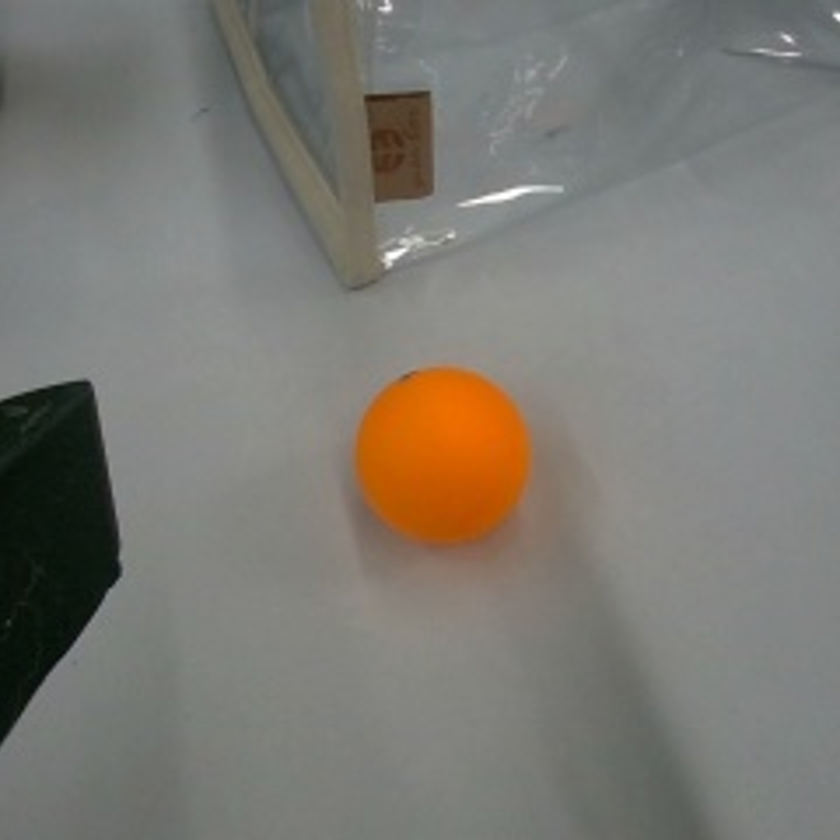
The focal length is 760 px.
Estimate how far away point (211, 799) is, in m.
0.159
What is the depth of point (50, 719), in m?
0.172
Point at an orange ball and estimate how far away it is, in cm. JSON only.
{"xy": [442, 435], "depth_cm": 16.1}
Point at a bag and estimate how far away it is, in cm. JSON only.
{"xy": [453, 113], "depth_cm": 28.3}
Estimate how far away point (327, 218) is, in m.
0.245
